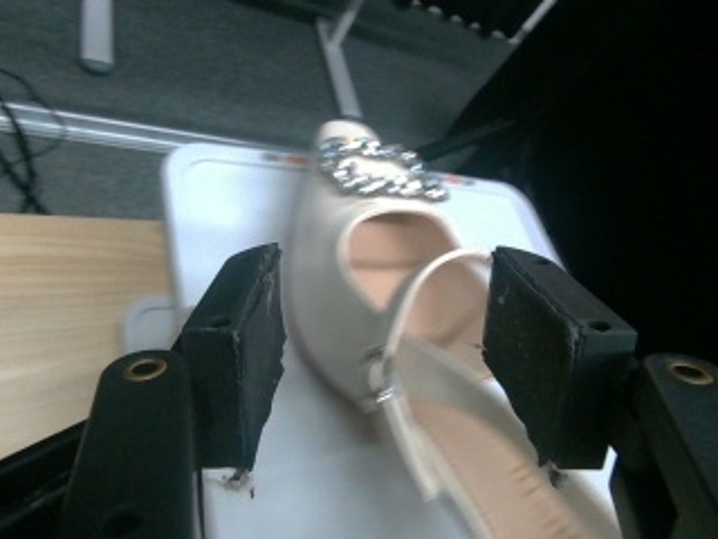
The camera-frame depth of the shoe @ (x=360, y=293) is 17 centimeters.
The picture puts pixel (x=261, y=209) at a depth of 22 centimeters.
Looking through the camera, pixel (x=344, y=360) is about 18 centimeters away.
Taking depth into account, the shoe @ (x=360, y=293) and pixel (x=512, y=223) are 18 centimeters apart.
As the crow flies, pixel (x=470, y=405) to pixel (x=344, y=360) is 5 centimeters.
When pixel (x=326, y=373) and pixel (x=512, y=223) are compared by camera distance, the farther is pixel (x=512, y=223).
